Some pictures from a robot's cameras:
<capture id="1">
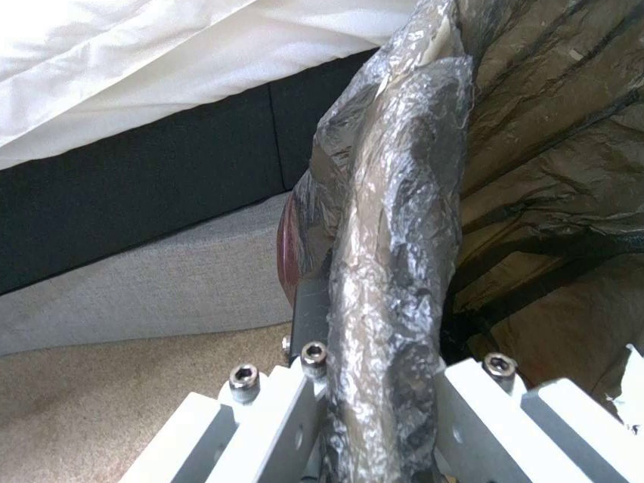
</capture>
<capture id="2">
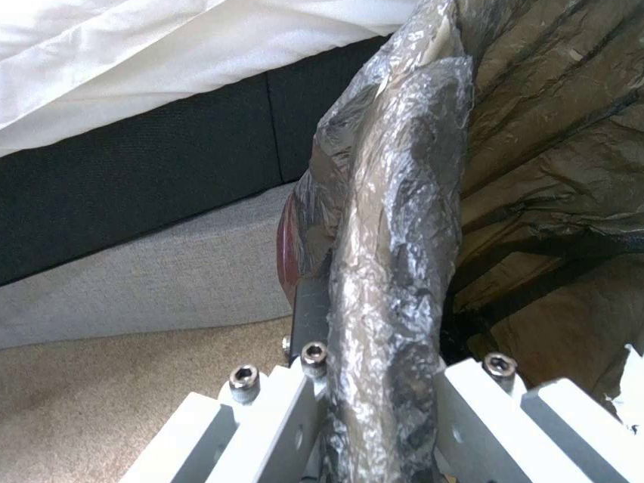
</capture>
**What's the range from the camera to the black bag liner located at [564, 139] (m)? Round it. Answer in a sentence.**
Measured from the camera, the black bag liner located at [564, 139] is 0.20 metres away.

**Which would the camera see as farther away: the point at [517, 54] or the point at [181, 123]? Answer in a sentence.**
Of the point at [517, 54] and the point at [181, 123], the one with the larger depth is the point at [181, 123].

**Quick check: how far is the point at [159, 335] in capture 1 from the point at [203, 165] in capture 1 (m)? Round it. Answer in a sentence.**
The point at [203, 165] in capture 1 lies at a distance from the point at [159, 335] in capture 1 of about 0.25 metres.

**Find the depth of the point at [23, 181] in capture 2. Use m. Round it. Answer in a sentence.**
Seen from the camera, the point at [23, 181] in capture 2 lies at a depth of 0.39 metres.

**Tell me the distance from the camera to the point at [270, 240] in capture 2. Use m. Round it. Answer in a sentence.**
The distance between the camera and the point at [270, 240] in capture 2 comes out to 0.51 metres.

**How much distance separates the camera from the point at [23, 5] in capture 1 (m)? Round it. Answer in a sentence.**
The estimated depth of the point at [23, 5] in capture 1 from the camera is 0.26 metres.

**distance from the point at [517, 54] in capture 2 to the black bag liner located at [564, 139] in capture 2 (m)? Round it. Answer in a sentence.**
The black bag liner located at [564, 139] in capture 2 lies at a distance from the point at [517, 54] in capture 2 of about 0.07 metres.

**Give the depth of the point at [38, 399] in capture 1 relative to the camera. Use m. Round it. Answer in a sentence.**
The range from the camera to the point at [38, 399] in capture 1 is 0.53 metres.

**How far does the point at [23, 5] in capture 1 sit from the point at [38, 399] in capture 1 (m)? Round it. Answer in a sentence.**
Taking depth into account, the point at [38, 399] in capture 1 and the point at [23, 5] in capture 1 are 0.45 metres apart.

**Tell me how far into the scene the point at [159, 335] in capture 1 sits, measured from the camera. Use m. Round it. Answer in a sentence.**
The z-distance from the camera to the point at [159, 335] in capture 1 is 0.57 metres.

